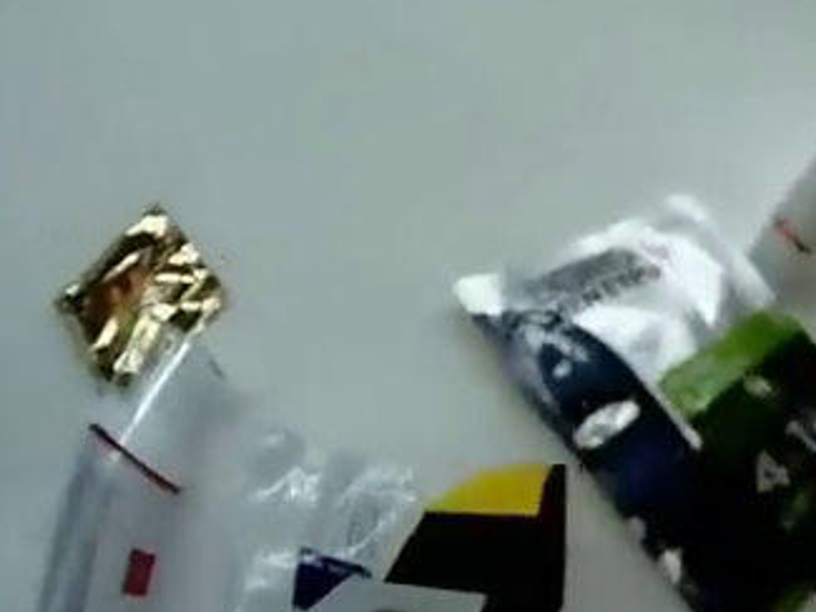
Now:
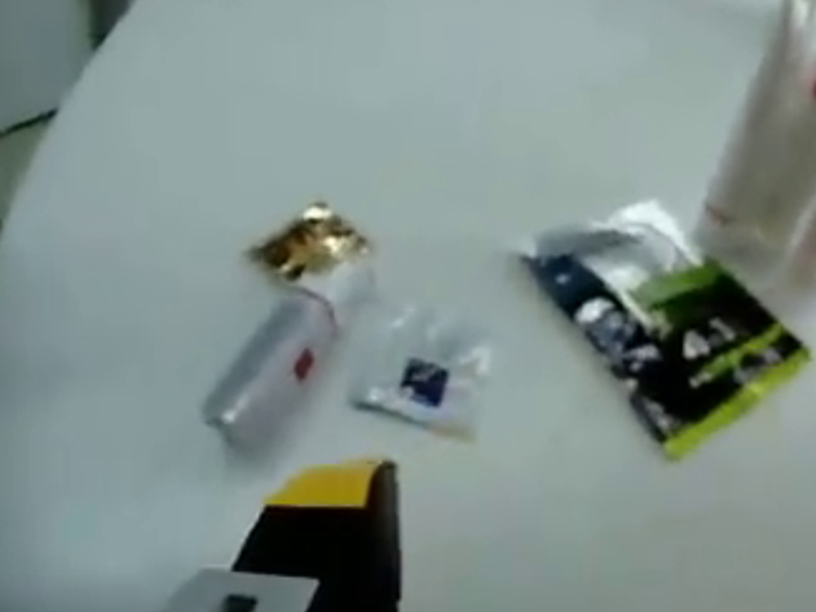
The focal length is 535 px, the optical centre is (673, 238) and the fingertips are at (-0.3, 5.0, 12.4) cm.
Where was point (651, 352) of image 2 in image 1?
[705, 495]
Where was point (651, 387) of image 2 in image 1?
[703, 558]
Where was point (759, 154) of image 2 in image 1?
out of view
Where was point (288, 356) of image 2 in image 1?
[111, 561]
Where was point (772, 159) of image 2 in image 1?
out of view
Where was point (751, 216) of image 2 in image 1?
out of view
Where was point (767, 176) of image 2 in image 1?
out of view
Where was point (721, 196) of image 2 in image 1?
[807, 216]
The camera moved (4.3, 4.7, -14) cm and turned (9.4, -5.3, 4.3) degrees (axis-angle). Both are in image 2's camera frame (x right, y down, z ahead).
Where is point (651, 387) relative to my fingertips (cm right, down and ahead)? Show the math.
In image 1: (703, 558)
Lens distortion: too large to triangulate
Depth by eye ≈ 26.6 cm
Right of the camera ≈ -1.1 cm
Down from the camera ≈ 7.6 cm
From the fingertips = (right, down, depth) − fingertips = (-1.1, 7.6, 26.6) − (-0.3, 5.0, 12.4) = (-0.8, 2.6, 14.2) cm
Between the fingers? no
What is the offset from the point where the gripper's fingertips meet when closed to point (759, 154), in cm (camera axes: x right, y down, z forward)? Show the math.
In image 1: out of view, so can't triangulate
Depth by eye ≈ 31.9 cm
Right of the camera = (x − centre x) × depth ÷ focal length = (759 − 673) × 31.9 ÷ 535 = 5.1 cm
Down from the camera = (y − centre y) × depth ÷ focal length = (154 − 238) × 31.9 ÷ 535 = -5.0 cm
From the fingertips = (right, down, depth) − fingertips = (5.1, -5.0, 31.9) − (-0.3, 5.0, 12.4) = (5.4, -10.0, 19.5) cm
Between the fingers? no
